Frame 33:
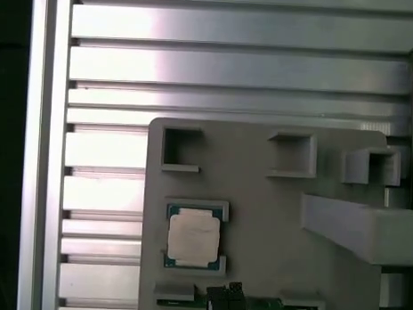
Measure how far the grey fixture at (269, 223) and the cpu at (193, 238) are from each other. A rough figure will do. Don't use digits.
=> seventy millimetres
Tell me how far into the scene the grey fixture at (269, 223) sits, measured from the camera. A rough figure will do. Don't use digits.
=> three hundred seventeen millimetres
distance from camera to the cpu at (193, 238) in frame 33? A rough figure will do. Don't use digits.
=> three hundred millimetres
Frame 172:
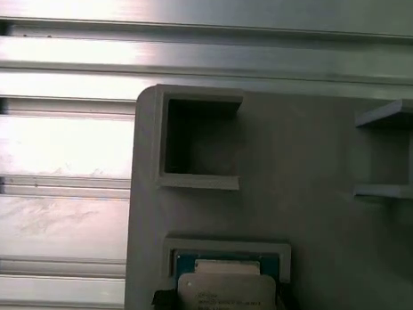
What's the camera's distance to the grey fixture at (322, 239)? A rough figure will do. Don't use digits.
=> one hundred seventy millimetres
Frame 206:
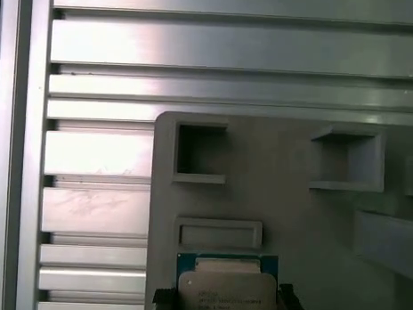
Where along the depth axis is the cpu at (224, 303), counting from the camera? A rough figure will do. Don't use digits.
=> one hundred forty-eight millimetres
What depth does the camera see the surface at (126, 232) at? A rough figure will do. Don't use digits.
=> two hundred forty-six millimetres
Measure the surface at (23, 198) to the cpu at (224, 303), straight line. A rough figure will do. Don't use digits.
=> one hundred seventy millimetres
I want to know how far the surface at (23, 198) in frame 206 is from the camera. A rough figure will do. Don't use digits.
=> two hundred forty-five millimetres
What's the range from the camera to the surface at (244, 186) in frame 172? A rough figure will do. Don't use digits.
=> one hundred seventy millimetres
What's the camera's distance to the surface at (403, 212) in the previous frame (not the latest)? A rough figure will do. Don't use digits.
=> one hundred seventy-two millimetres
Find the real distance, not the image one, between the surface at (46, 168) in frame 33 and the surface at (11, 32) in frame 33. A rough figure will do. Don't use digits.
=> one thousand thirty-six millimetres
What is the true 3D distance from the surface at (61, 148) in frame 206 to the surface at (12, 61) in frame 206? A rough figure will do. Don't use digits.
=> seventy-two millimetres
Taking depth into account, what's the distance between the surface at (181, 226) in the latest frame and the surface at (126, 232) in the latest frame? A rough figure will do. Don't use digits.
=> forty-three millimetres
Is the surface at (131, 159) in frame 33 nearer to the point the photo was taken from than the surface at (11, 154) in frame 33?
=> yes
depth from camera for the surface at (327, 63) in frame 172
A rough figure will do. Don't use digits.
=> one hundred eighty-three millimetres
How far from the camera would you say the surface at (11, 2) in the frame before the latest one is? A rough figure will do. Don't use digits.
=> one hundred seventy-nine millimetres
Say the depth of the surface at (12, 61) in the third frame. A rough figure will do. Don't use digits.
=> two hundred fifty millimetres
